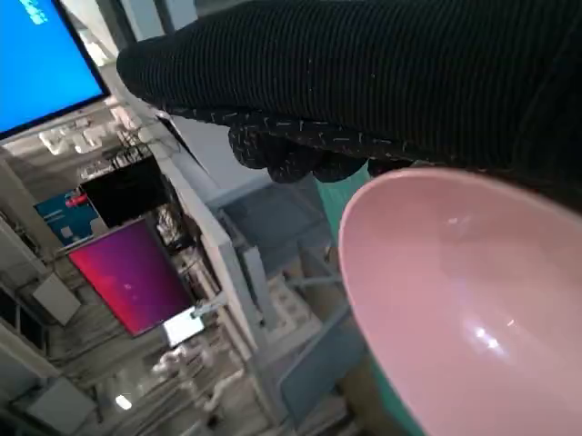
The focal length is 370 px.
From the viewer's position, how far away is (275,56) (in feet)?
0.21

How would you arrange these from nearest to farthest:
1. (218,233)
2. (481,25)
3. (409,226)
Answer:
1. (481,25)
2. (409,226)
3. (218,233)

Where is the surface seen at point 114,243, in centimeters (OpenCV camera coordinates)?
(-51.9, 8.0, 107.7)

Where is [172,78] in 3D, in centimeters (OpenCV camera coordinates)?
(-2.5, -2.9, 7.7)

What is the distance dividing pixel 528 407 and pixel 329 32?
0.521 ft

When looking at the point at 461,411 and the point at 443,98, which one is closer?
the point at 443,98

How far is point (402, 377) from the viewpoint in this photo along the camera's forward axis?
17.9cm

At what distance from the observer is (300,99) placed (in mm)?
66

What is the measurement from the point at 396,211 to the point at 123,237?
107.8 cm

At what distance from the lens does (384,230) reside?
0.14 m

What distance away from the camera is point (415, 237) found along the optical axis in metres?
0.14

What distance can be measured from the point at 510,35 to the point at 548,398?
0.15m

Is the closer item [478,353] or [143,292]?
[478,353]

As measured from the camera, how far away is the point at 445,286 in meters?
0.16

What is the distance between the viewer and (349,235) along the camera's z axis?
141mm

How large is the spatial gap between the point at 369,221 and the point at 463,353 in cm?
8.3

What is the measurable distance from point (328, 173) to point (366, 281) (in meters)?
0.06

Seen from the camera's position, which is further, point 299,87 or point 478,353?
point 478,353

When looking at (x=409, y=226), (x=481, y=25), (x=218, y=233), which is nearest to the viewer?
(x=481, y=25)

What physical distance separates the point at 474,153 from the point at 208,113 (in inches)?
2.07

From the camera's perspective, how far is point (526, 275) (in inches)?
5.27

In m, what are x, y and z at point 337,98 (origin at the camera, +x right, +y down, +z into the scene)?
(0.008, -0.020, 0.062)

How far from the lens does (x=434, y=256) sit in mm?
150
